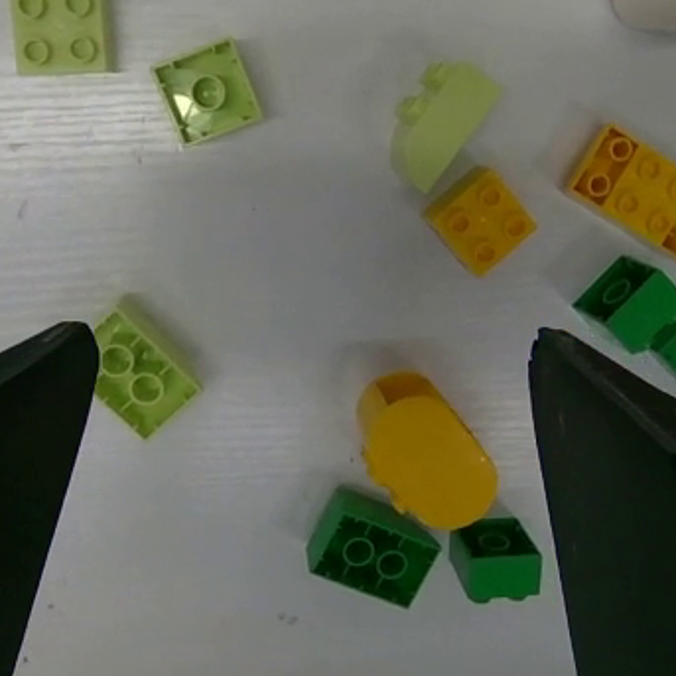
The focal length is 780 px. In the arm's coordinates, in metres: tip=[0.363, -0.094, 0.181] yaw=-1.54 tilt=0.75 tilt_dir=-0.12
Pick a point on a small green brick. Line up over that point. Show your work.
Small green brick: pixel (495, 556)
Spot straight below the gripper: (260, 239)
Gap right in the picture ~ 0.096 m
Gap up in the picture ~ -0.132 m
Picture right, in the arm's axes = (cos(yaw), sin(yaw)) = (cos(-1.54), sin(-1.54)) = (0.031, -1.000)
Picture up, in the arm's axes = (-sin(yaw), cos(yaw)) = (1.000, 0.031)
Move = gap right * picture right + gap up * picture up = 0.096 * (0.031, -1.000) + (-0.132) * (1.000, 0.031) = (-0.129, -0.100) m
Target = tip + move = (0.363, -0.094) + (-0.129, -0.100) = (0.234, -0.194) m
Distance to move = sqrt((-0.129)**2 + (-0.100)**2) = 0.163 m
Lined up already (within 0.02 m)? 0.163 >= 0.02, so no
